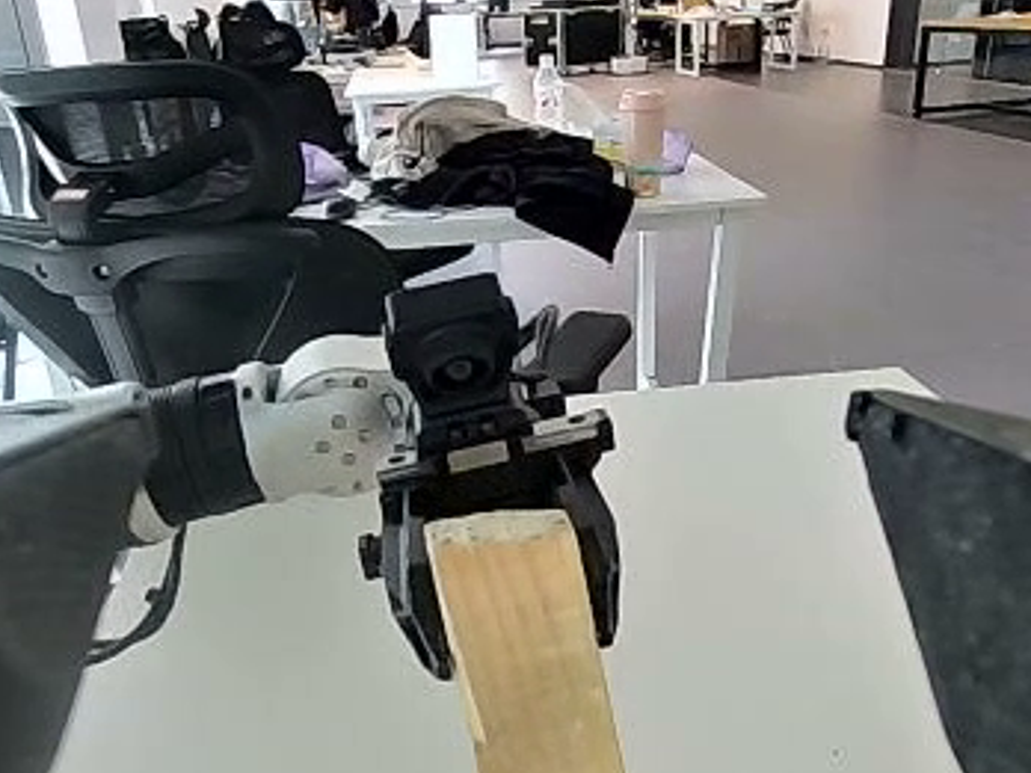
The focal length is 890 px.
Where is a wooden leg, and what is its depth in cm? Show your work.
Pixel: (514, 587)
Endpoints: (474, 755), (614, 726)
Size in pixels = √((614 − 474)² + (755 − 726)²) = 143 px
True size ≈ 3.7 cm
Depth = focal length × true size ÷ size in pixels = 890 × 3.7 ÷ 143 = 23.0 cm
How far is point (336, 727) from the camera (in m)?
0.488
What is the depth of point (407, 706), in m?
0.497
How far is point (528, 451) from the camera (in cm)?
30.3
